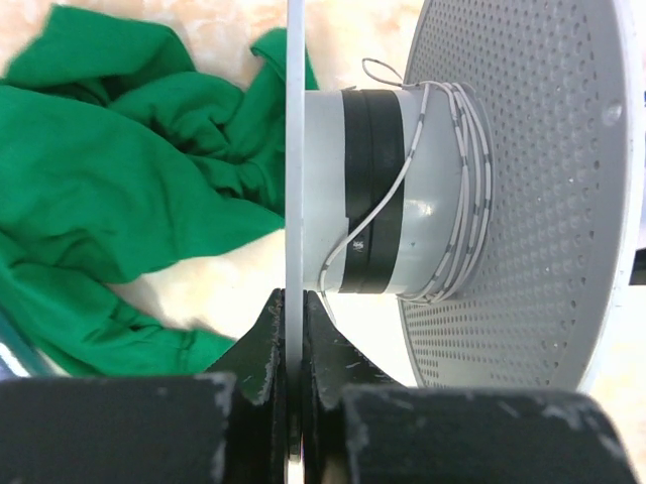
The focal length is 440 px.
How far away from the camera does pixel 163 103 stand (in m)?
0.276

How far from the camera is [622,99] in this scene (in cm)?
9.2

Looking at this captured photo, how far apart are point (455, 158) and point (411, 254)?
35 mm

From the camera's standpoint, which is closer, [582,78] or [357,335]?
[582,78]

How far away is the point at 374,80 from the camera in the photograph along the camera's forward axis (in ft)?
1.188

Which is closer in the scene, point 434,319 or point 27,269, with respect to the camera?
point 434,319

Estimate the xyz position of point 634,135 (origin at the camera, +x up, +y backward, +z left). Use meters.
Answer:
(0.021, -0.090, -0.062)

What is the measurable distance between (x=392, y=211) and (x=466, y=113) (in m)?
0.042

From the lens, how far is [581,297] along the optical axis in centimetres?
10.1

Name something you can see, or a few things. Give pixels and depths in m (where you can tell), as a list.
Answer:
- hair-thin whitish cable (458, 202)
- pale-grey spool (386, 192): 0.139 m

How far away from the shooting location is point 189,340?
321 millimetres

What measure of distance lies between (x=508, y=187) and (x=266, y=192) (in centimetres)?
21.2

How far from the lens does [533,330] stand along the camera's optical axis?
0.119 m

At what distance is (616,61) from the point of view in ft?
0.309

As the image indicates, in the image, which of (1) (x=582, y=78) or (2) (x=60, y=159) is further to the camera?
(2) (x=60, y=159)

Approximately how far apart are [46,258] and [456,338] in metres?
0.233

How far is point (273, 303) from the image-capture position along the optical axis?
0.126 metres

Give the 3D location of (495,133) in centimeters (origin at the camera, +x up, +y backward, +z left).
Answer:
(3.4, -13.9, -5.4)
